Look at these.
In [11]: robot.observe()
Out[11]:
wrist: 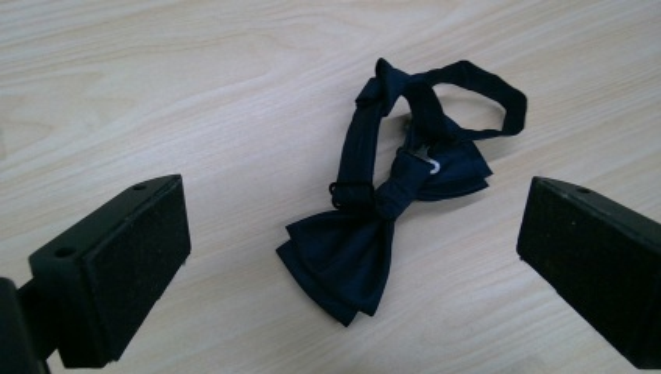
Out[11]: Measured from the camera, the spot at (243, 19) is 20 centimetres away.
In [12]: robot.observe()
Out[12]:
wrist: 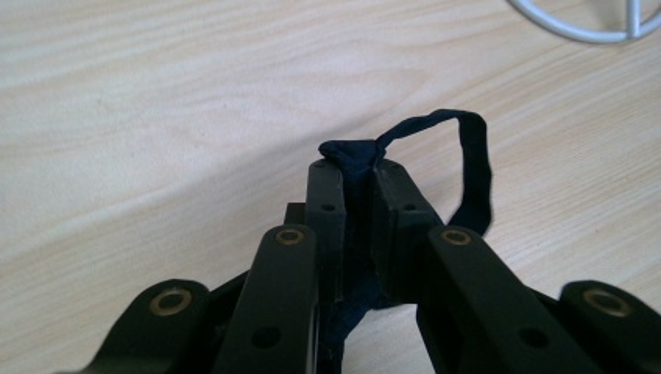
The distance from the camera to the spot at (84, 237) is 13 centimetres.
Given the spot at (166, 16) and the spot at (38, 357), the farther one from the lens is the spot at (166, 16).
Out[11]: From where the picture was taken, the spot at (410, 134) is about 17 centimetres away.
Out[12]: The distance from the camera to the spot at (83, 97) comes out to 14 centimetres.
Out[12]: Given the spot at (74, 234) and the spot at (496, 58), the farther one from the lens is the spot at (496, 58).
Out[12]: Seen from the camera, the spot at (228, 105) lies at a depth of 15 centimetres.
